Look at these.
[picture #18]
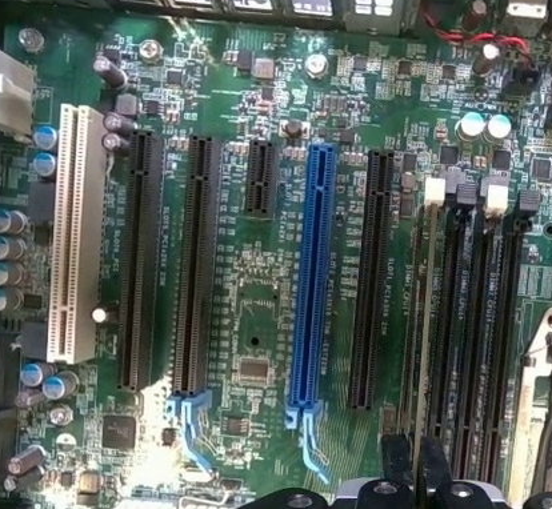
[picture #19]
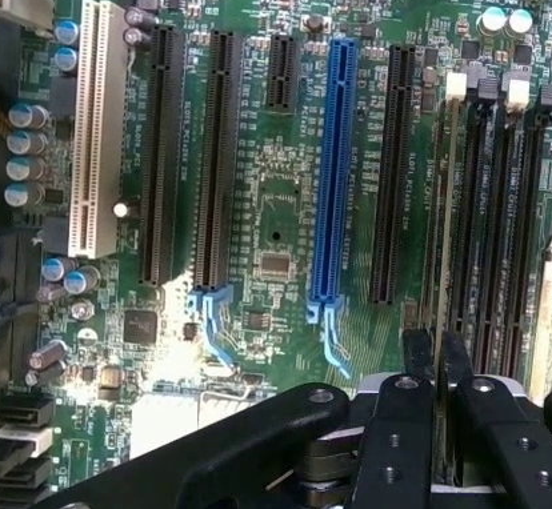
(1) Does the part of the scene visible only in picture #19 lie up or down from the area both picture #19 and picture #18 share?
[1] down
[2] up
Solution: 1
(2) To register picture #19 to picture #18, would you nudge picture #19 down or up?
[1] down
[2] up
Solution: 1
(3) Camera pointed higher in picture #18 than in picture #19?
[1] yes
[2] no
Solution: 1
